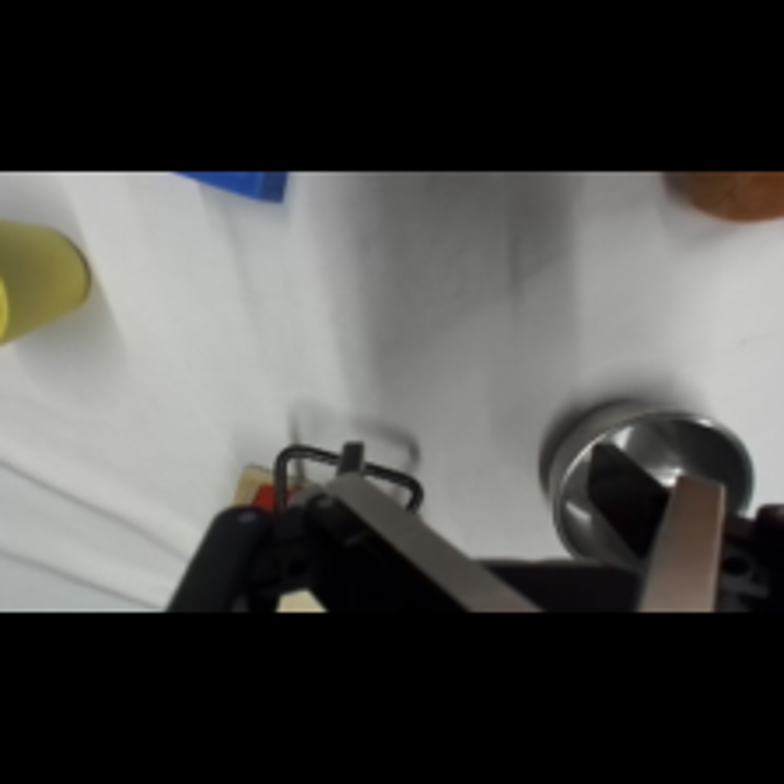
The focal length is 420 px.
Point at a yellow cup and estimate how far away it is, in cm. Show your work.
Location: (43, 274)
Edge pixels: (45, 229), (45, 323)
Size in pixels = 323 - 229 = 94 px
Real size ~ 5.8 cm
Distance from the camera = focal length * real size / size in pixels = 420 * 5.8 / 94 = 25.9 cm
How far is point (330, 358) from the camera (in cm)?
30.7
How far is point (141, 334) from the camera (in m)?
0.301
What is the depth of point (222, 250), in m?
0.281
